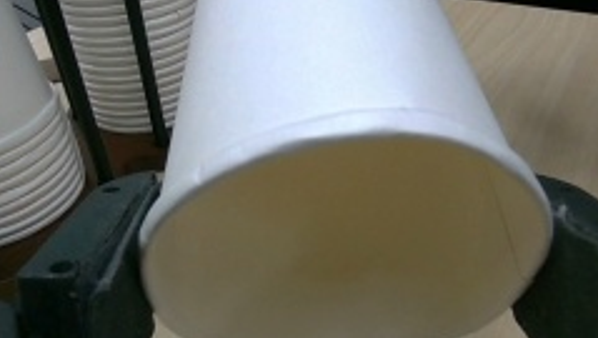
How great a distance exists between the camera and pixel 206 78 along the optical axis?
77mm

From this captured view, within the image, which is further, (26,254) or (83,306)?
(26,254)

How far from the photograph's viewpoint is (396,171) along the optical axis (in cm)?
6.2

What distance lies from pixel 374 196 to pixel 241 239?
18 millimetres

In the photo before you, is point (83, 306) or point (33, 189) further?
point (33, 189)

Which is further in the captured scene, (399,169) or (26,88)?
(26,88)

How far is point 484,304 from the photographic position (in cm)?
8.3

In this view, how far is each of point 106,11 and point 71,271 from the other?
0.208 m

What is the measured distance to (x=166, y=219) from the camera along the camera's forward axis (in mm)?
67

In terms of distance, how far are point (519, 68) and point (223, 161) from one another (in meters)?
0.330

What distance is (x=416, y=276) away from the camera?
0.077m

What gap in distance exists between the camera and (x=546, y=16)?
418mm

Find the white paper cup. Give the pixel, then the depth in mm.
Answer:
(326, 118), 59 mm

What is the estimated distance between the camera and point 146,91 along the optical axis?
9.96 inches

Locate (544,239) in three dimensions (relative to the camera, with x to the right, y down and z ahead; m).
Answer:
(0.032, 0.009, 0.072)

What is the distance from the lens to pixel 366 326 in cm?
8.6

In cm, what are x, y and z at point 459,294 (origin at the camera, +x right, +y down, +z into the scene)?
(2.4, 1.8, 8.0)
